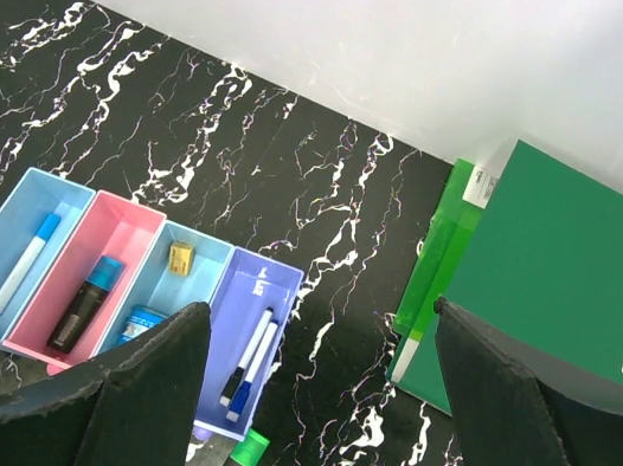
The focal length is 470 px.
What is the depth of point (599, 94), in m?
0.438
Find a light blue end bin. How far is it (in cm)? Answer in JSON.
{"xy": [42, 194], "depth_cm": 48.8}
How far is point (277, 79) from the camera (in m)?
0.618
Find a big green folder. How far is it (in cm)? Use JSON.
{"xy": [571, 266], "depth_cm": 46.0}
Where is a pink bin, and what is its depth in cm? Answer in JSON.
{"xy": [119, 230], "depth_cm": 52.0}
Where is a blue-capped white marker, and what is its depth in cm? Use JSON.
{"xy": [52, 219], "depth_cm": 50.7}
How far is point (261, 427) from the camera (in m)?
0.474
